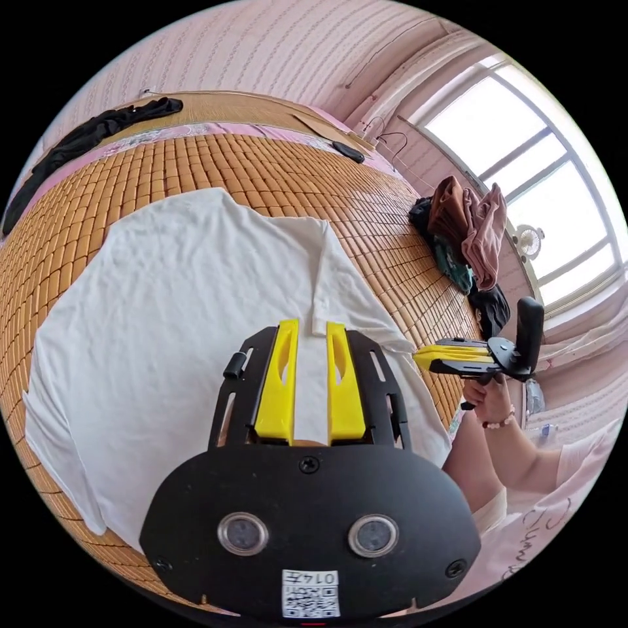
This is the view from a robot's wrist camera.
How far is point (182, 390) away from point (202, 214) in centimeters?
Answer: about 20.1 cm
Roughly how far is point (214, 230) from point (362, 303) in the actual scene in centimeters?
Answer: about 22.1 cm
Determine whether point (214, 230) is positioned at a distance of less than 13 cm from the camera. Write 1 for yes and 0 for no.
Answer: 0
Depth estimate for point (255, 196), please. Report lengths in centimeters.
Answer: about 24.1 cm
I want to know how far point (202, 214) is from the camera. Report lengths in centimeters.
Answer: about 18.1 cm
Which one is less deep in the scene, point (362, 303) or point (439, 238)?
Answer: point (362, 303)
